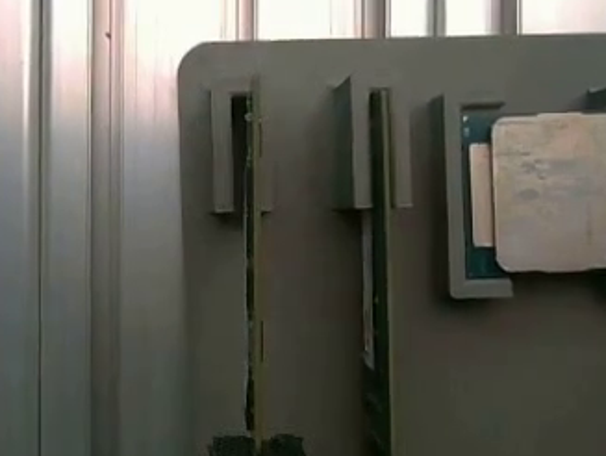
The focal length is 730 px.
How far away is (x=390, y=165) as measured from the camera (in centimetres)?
19.3

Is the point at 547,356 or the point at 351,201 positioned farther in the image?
the point at 547,356

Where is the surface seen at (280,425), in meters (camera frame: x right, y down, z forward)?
(-0.007, 0.057, 0.213)

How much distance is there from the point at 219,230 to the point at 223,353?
36 mm

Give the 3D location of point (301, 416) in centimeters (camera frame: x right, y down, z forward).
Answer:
(-0.1, 5.4, 21.4)

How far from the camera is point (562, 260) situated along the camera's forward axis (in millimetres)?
210

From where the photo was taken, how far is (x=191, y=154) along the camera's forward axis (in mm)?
210

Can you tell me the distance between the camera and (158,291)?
0.213 meters

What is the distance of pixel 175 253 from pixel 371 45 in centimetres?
8.4

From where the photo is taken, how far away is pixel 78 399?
21.2 cm

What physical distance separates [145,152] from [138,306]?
0.046m

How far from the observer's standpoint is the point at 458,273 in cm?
20.9

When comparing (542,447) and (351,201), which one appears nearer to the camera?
(351,201)

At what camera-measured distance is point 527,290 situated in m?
0.222

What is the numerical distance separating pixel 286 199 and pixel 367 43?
0.052m

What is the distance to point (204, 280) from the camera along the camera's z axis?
211 millimetres
